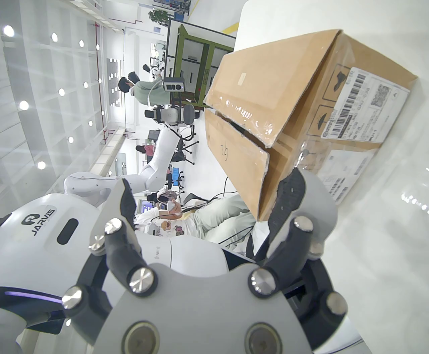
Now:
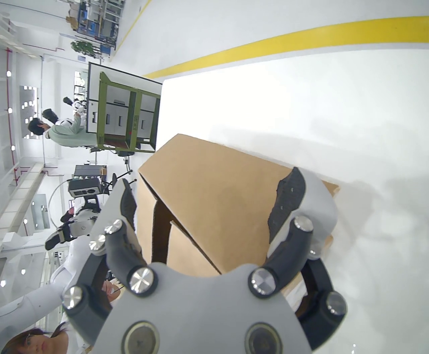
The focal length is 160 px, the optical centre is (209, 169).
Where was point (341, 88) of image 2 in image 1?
out of view
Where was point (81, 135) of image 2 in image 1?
[159, 92]
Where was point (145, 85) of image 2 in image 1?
[218, 39]
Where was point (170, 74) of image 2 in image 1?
hidden
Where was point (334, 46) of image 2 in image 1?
out of view
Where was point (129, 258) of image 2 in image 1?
on the gripper
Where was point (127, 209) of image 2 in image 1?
on the gripper
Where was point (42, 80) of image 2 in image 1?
[126, 51]
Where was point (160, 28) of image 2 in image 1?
out of view
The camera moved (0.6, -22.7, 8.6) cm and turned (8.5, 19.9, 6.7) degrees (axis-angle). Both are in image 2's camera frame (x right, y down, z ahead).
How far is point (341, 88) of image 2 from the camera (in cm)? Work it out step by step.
Match in image 1: out of view, so can't triangulate
Estimated depth ≈ 17.8 cm
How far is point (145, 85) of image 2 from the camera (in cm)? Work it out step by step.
Match in image 1: (218, 39)
Lens distortion: too large to triangulate
Estimated depth ≈ 176.1 cm
